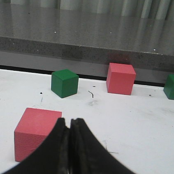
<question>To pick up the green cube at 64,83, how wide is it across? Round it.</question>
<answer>~7 centimeters</answer>
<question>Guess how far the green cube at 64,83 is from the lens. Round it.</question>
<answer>~46 centimeters</answer>
